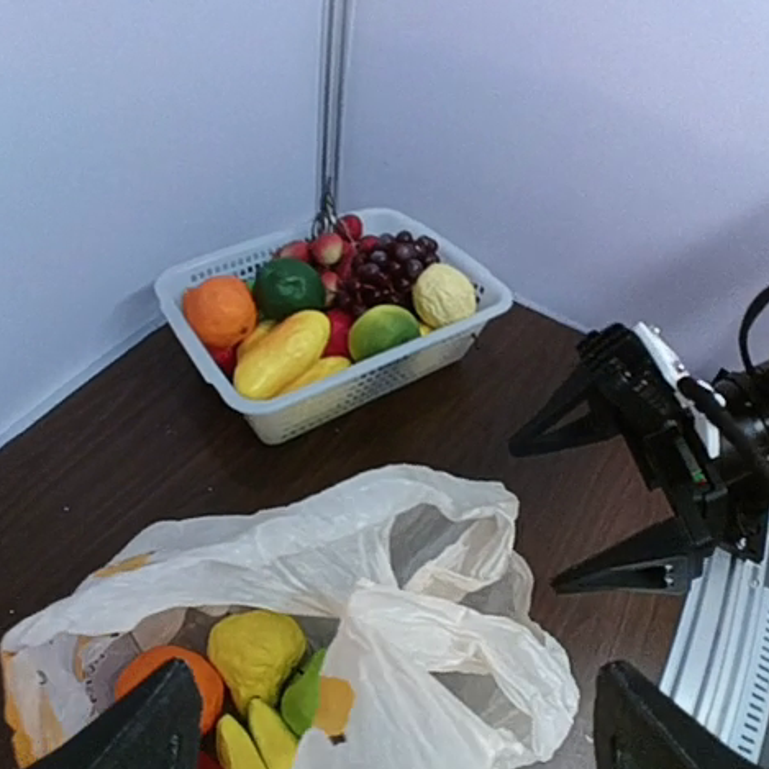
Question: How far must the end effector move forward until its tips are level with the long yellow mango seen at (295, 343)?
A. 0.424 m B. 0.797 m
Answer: A

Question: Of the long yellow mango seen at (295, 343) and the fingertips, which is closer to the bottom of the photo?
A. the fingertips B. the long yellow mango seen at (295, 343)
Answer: A

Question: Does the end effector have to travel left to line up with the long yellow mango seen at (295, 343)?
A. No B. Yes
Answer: B

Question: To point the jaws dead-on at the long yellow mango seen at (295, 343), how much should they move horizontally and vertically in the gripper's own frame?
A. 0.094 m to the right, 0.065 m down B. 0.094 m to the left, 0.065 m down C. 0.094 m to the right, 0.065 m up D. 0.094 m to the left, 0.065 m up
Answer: B

